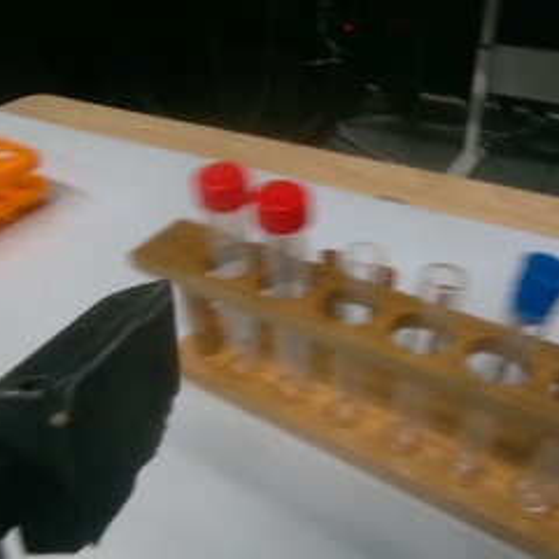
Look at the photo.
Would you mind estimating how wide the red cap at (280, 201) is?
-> 1.6 cm
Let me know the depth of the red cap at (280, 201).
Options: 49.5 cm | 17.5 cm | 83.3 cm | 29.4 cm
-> 17.5 cm
